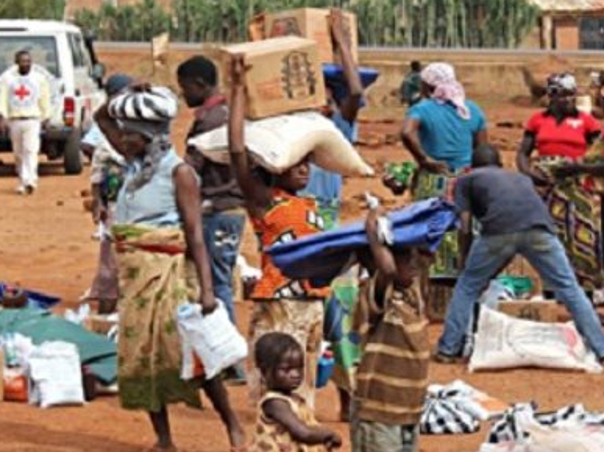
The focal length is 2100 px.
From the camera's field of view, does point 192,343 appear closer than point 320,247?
No

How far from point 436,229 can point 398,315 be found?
381 mm

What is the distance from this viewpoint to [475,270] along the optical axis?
40.4ft

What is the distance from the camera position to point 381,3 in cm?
4937

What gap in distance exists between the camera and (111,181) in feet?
42.9

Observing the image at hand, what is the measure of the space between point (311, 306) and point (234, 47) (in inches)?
51.7

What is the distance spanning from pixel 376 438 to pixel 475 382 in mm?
4369

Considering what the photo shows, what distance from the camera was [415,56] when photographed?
41.7 m

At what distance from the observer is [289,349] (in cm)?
759

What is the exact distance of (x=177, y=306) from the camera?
9.47 metres

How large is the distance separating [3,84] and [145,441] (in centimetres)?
1361

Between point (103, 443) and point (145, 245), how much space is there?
136 cm

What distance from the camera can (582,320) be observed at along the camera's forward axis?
40.6 ft

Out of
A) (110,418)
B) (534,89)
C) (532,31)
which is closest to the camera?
(110,418)

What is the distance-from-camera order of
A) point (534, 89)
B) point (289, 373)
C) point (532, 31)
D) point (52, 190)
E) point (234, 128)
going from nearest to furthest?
point (289, 373), point (234, 128), point (52, 190), point (534, 89), point (532, 31)

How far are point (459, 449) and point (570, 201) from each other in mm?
4083

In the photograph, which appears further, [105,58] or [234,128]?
[105,58]

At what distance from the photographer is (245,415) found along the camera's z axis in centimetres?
1078

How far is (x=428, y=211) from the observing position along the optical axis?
7.51 metres

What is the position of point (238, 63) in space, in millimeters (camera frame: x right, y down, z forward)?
(-284, -725, 9345)

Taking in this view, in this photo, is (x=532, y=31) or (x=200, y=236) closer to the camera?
(x=200, y=236)

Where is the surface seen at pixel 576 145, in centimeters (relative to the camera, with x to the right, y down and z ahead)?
(180, -53, 1376)

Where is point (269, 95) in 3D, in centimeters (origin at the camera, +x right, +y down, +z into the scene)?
(-15, -58, 943)
